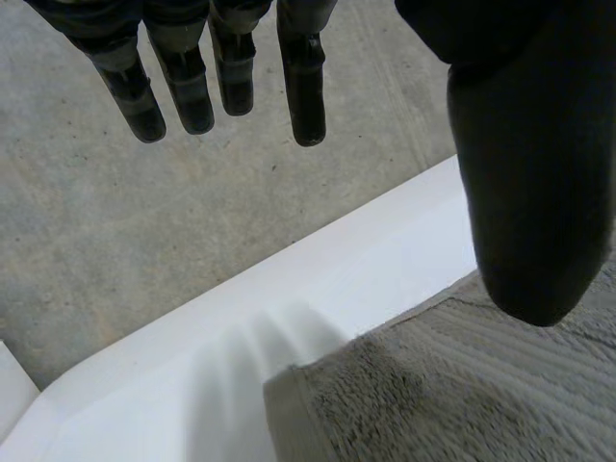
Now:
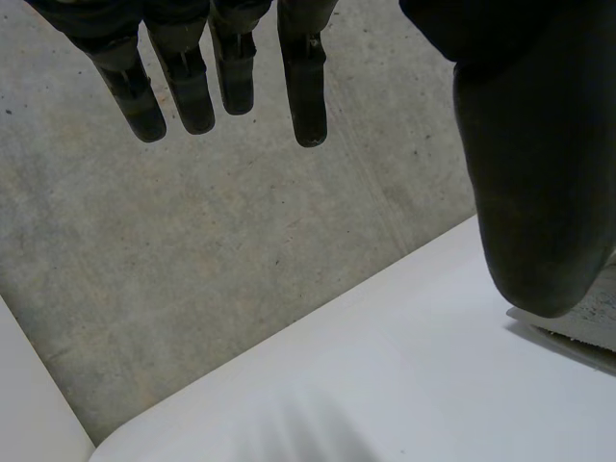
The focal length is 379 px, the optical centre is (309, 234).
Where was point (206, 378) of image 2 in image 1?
[184, 308]
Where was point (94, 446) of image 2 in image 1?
[39, 389]
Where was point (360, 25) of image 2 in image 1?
out of view
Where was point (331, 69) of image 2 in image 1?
out of view
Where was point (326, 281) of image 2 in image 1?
[332, 195]
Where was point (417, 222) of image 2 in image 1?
[438, 132]
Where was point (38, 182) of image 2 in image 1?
out of view
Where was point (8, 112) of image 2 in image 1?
out of view
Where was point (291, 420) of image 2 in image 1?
[324, 334]
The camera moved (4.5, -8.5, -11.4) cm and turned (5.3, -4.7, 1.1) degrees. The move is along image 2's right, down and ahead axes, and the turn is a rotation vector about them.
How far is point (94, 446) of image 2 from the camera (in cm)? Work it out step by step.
Same point in image 1: (39, 389)
Lens distortion: small
With the camera's turn undone = (39, 389) rotated by (-5.3, 4.7, -1.1) degrees = (76, 427)
Shift in y = 427 − 446 = -19 px
Pixels from centre = 427 − 234 = 193 px
Depth = (focal length × move down − pixels from centre × move ahead) / shift = (379 × (-8.5) − 193 × (-11.4)) / (-19) = (-3221.5 − (-2200.2)) / (-19) = -1021.3 / (-19) = 53.8 cm
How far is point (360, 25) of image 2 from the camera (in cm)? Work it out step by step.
Same point in image 1: out of view, so can't triangulate
Depth ≈ 64.8 cm
